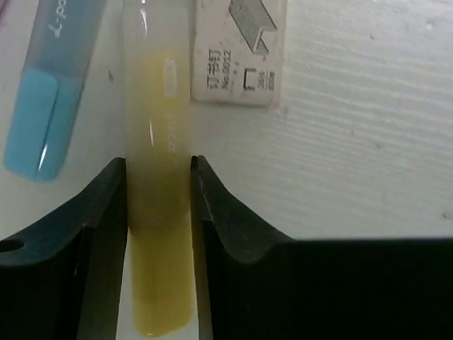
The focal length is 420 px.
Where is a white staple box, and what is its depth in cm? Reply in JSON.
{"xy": [242, 19], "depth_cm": 13.8}
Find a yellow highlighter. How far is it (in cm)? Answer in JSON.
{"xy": [158, 97], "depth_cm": 14.1}
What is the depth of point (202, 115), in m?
0.16
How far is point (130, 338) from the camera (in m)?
0.18
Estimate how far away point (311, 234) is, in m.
0.16
